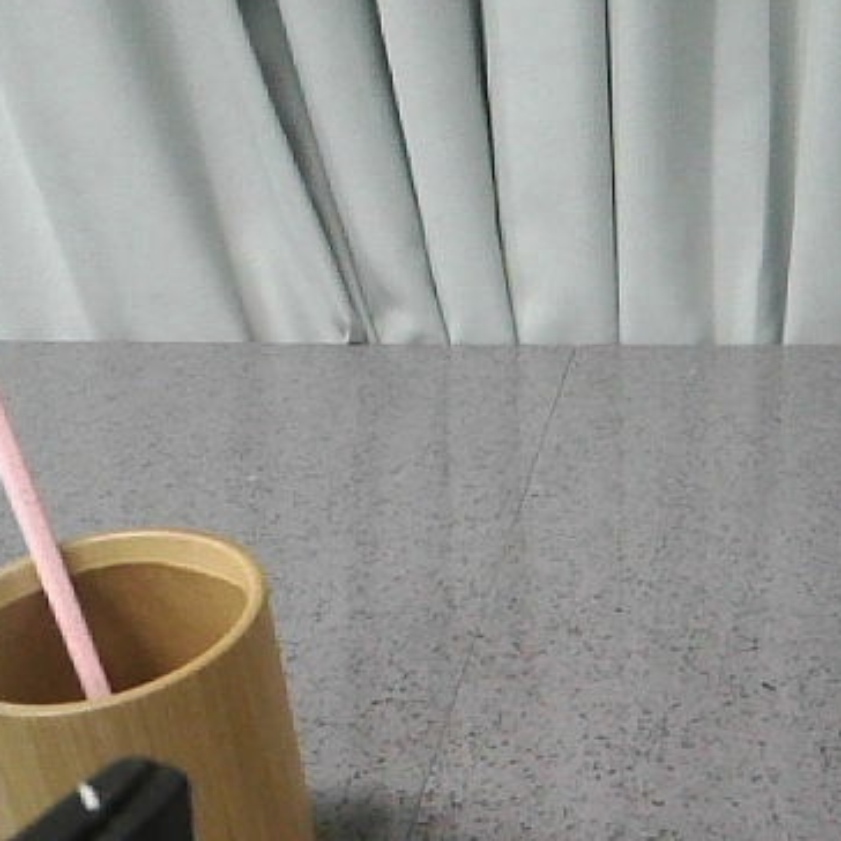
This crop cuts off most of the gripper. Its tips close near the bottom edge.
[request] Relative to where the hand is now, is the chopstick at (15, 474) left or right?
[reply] Left, judging by the image.
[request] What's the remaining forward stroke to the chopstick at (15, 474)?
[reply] Looks like 194 millimetres.
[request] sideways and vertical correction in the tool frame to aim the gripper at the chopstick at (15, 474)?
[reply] It's 143 millimetres to the left and 26 millimetres down in the gripper's frame.
